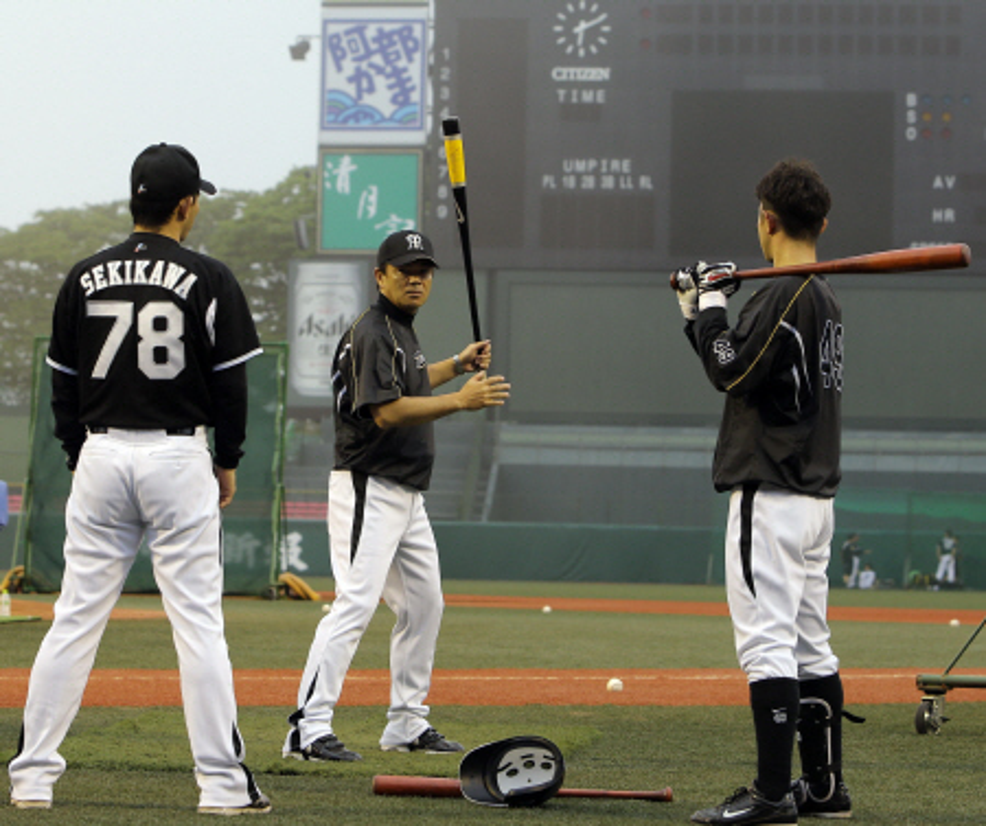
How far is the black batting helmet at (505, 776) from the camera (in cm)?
871.9
